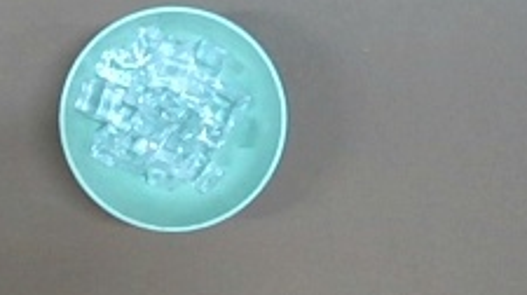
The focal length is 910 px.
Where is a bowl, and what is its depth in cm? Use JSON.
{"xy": [249, 153], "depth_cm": 56.8}
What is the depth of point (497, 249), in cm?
60.1
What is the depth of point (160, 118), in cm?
56.6
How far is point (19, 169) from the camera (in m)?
0.596
